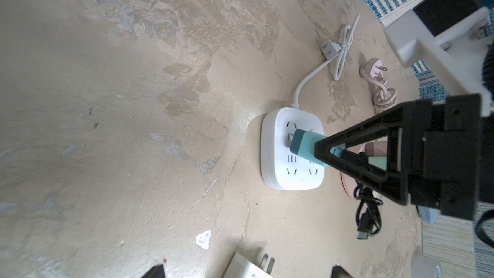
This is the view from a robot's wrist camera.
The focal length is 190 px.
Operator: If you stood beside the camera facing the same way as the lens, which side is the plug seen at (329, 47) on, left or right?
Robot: right
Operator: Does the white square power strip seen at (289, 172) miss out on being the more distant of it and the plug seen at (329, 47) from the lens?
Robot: yes
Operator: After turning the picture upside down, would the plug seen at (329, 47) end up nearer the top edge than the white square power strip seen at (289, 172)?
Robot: no
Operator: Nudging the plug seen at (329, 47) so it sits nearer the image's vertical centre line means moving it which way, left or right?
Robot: left
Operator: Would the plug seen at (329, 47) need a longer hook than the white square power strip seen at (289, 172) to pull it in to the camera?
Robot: yes
